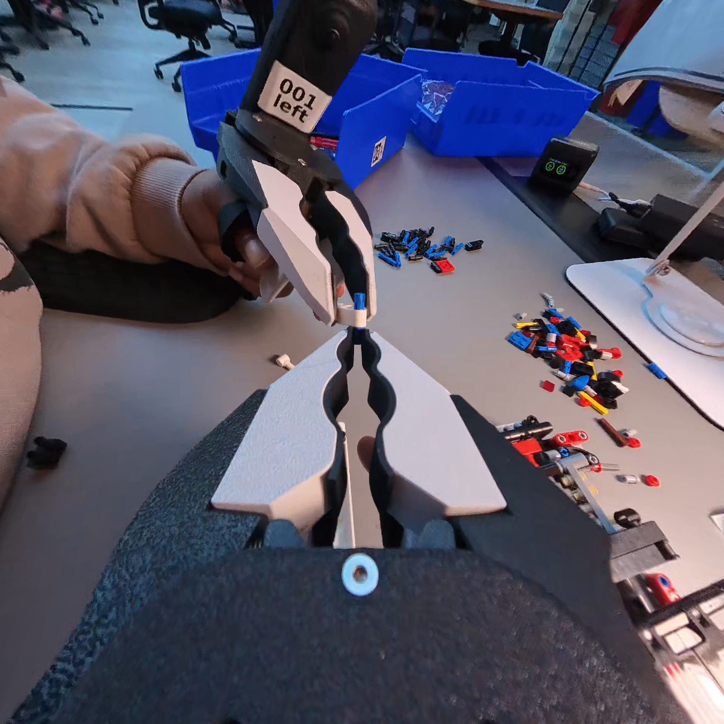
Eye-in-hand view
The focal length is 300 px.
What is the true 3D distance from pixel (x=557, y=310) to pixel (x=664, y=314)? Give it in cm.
~11.5 centimeters
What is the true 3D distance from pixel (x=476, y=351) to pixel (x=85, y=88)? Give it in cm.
~371.8 centimeters
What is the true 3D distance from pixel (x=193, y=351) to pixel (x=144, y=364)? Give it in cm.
~3.4 centimeters
